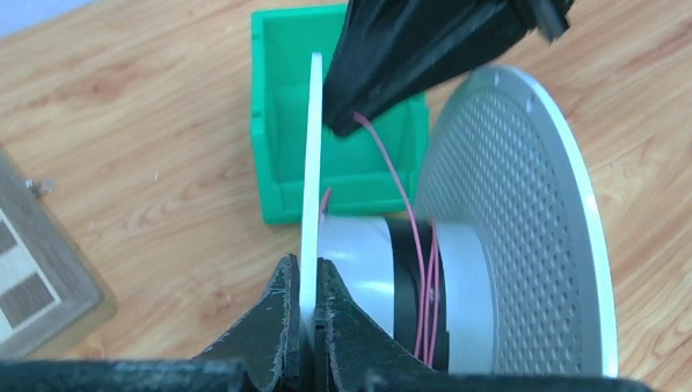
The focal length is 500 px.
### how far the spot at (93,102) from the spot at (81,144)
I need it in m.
around 0.055 m

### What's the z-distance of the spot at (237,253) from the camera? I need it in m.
around 0.372 m

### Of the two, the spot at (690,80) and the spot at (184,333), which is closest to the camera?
the spot at (184,333)

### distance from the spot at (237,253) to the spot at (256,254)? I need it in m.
around 0.015 m

